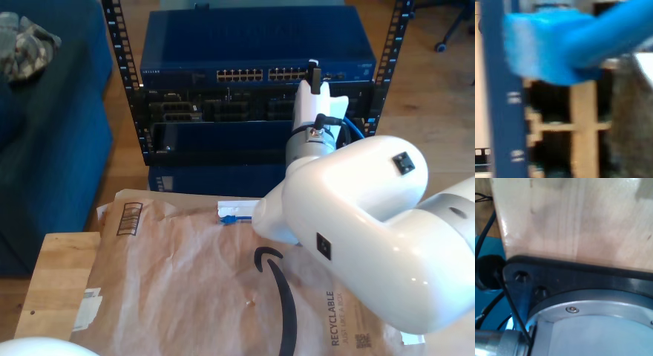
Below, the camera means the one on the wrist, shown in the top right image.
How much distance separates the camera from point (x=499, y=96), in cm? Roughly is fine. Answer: 12 centimeters
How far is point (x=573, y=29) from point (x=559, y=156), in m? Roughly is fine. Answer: 0.05 meters
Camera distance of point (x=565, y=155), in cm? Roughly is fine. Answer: 13 centimeters
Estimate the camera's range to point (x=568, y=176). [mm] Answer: 130 millimeters
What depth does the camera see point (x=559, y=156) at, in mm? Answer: 133 millimeters
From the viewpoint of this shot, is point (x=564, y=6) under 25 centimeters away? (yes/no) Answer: Yes
